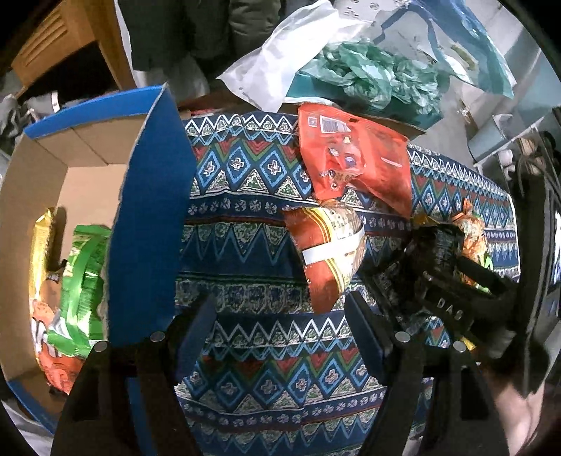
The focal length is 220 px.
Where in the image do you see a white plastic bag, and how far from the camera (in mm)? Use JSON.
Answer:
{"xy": [281, 74], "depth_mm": 260}

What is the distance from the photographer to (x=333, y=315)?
0.632 ft

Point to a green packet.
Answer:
(82,277)

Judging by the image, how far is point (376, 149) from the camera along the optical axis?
0.632ft

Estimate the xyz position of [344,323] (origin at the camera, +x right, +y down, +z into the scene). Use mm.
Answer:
(65, 86, 195)

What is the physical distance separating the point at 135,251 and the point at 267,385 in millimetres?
155

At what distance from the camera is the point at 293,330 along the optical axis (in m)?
0.179

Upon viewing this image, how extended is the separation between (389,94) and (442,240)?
219 millimetres

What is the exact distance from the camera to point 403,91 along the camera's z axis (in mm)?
250

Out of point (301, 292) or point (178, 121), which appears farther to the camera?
point (301, 292)

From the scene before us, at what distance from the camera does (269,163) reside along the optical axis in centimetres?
19.7

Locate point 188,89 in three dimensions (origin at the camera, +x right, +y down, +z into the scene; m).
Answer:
(-0.268, -0.433, 0.486)

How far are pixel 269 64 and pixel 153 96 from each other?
24.0 cm

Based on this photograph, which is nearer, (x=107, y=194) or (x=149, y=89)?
(x=149, y=89)

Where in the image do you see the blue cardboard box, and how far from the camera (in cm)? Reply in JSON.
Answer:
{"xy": [147, 225], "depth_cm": 11.3}

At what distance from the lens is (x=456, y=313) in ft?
0.310

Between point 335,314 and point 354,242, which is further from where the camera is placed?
point 335,314

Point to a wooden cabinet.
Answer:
(63, 46)

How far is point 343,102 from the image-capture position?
297mm

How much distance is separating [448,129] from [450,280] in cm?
128.2

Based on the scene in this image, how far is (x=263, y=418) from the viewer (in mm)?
150
